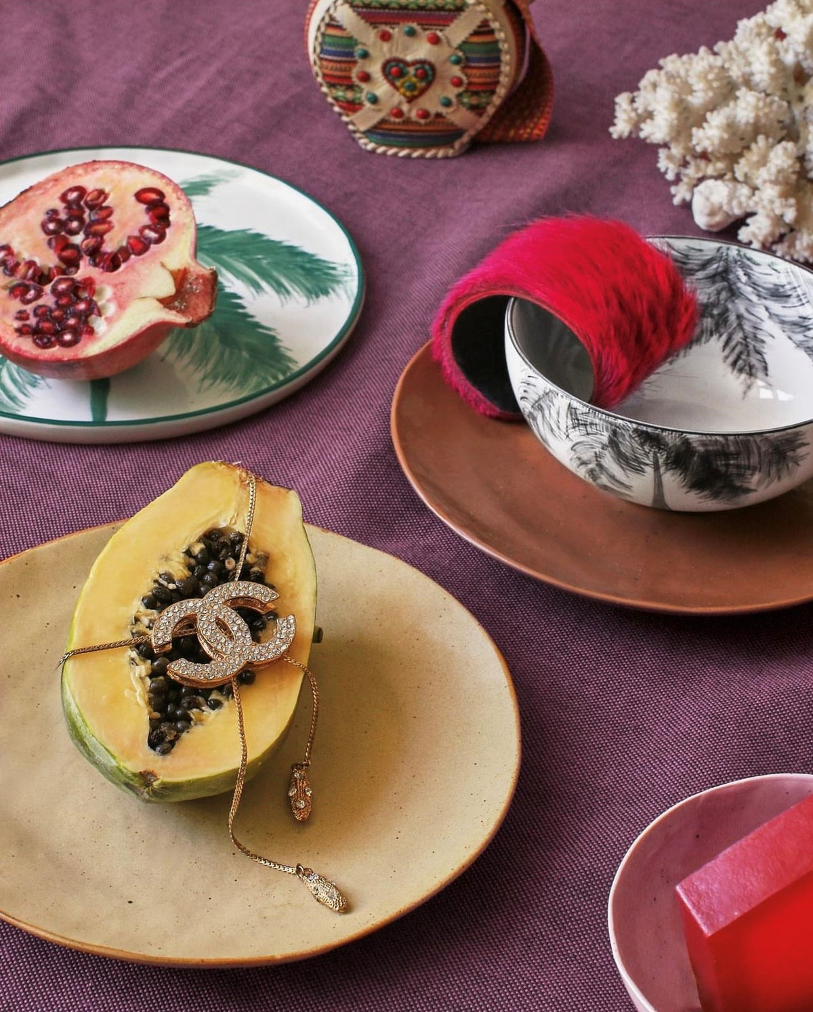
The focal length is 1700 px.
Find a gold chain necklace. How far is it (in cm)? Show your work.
Position in the image: (225, 669)
Opposite edges: (250, 475), (338, 912)
Apparent size = √((338 - 250)² + (912 - 475)²) = 446 px
Physical size ≈ 18.4 cm
Distance from the camera = focal length × physical size / apparent size = 1700 × 18.4 / 446 = 70.1 cm
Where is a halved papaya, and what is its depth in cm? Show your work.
Position in the image: (132, 608)
Opposite edges: (135, 794), (238, 469)
Apparent size = √((238 - 135)² + (794 - 469)²) = 341 px
Physical size ≈ 14.2 cm
Distance from the camera = focal length × physical size / apparent size = 1700 × 14.2 / 341 = 70.8 cm
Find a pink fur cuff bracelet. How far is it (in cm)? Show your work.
Position in the image: (576, 294)
Opposite edges: (432, 335), (683, 284)
Apparent size = √((683 - 432)² + (335 - 284)²) = 256 px
Physical size ≈ 12.9 cm
Distance from the camera = focal length × physical size / apparent size = 1700 × 12.9 / 256 = 85.7 cm
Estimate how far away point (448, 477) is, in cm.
86.3
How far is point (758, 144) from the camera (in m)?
1.072
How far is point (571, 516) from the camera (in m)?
0.849
